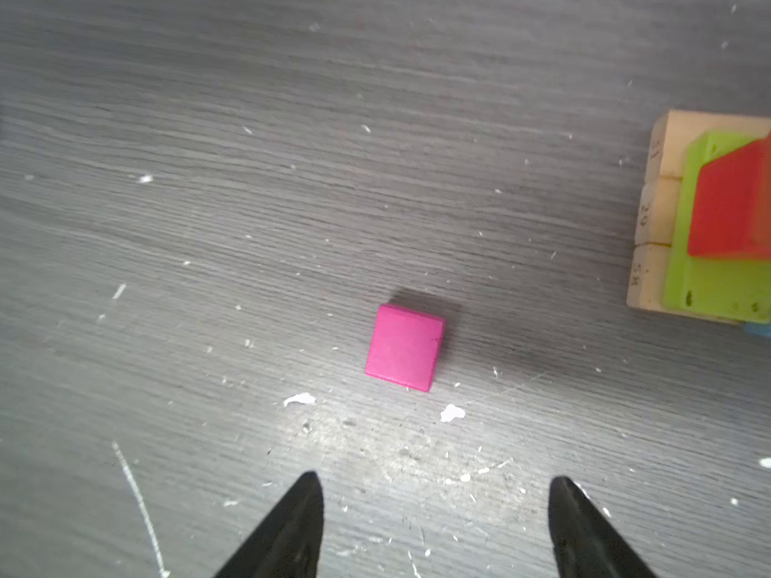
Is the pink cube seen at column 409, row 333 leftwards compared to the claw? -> Yes.
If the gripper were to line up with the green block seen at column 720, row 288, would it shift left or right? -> Right.
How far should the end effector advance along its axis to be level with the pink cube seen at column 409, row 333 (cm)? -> About 7 cm.
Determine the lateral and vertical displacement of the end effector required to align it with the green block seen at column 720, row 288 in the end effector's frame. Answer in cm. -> 10 cm right; 3 cm up.
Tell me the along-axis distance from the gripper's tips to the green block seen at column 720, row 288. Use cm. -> About 5 cm.
